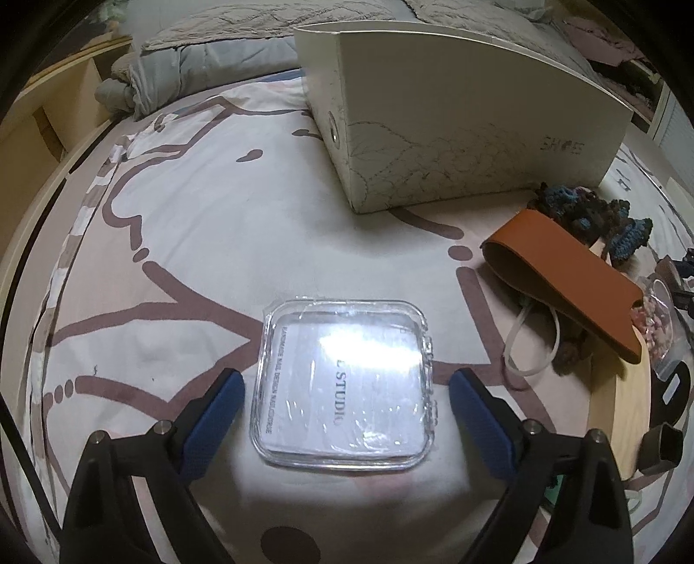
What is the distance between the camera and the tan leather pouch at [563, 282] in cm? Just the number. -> 9.4
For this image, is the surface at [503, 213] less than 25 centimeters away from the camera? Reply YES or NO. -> YES
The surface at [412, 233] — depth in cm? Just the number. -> 15.5
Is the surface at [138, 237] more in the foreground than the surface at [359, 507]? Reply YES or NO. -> NO
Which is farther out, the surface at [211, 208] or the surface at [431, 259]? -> surface at [211, 208]
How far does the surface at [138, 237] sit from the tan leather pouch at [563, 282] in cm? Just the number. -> 27.3
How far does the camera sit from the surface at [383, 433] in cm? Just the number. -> 9.9
